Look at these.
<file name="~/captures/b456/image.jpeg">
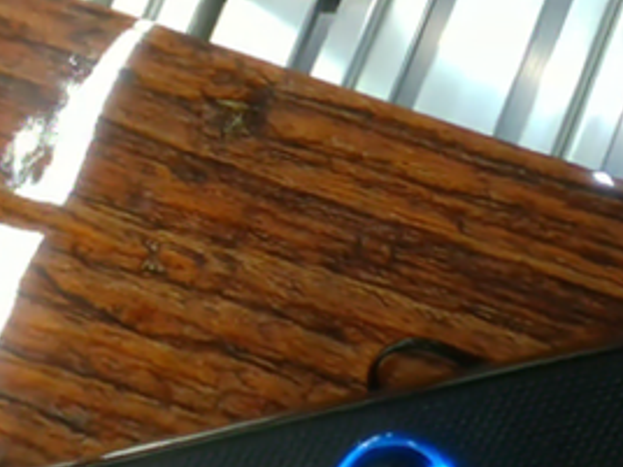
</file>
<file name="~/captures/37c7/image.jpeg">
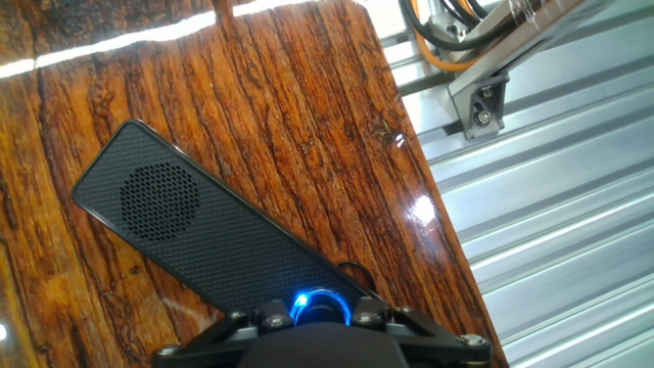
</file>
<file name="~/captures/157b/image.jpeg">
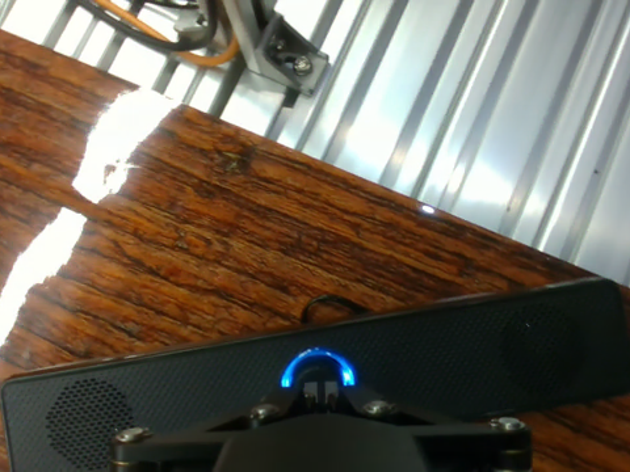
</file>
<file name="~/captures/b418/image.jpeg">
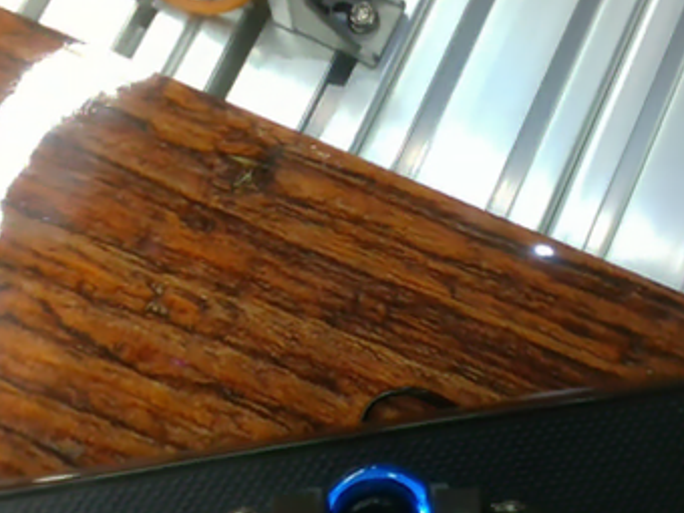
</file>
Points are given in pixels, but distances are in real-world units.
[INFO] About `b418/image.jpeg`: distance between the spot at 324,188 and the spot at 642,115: 13.0 centimetres
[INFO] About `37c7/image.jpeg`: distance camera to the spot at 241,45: 34.0 centimetres
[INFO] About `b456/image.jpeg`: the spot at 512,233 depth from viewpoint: 35.9 centimetres
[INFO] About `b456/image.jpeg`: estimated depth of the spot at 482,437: 29.2 centimetres
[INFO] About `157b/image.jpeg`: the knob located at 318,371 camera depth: 29.1 centimetres
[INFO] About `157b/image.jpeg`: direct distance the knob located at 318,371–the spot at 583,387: 13.2 centimetres
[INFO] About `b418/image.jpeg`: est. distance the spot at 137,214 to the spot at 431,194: 11.2 centimetres
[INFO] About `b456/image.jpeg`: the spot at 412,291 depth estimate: 36.3 centimetres
